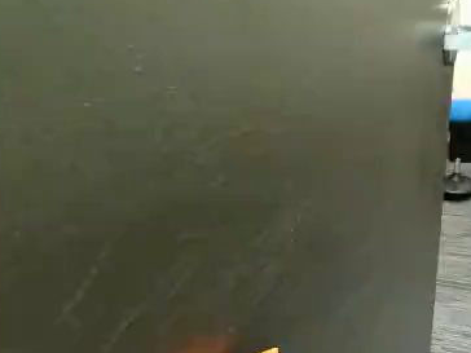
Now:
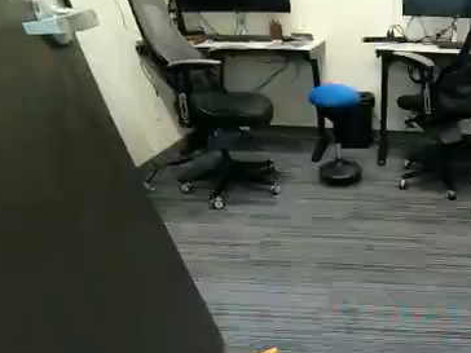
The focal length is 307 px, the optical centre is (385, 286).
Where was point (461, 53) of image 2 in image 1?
out of view
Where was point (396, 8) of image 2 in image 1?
out of view
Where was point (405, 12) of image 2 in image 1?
out of view
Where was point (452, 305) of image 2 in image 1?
out of view
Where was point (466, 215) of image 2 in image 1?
out of view
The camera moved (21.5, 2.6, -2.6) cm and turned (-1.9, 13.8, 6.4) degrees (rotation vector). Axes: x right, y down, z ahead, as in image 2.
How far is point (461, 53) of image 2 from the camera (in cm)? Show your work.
Same point in image 1: out of view, so can't triangulate
Depth: about 167.7 cm
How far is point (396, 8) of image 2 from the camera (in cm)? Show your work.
Same point in image 1: out of view, so can't triangulate
Depth: about 232.2 cm
